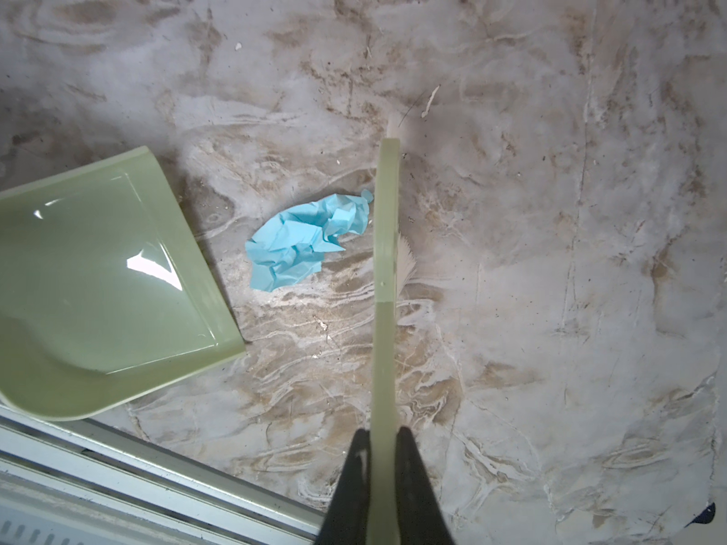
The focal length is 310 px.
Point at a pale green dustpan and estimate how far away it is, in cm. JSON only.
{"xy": [91, 313], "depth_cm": 19.2}
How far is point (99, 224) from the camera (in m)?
0.178
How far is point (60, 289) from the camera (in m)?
0.183
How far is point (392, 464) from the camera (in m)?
0.080
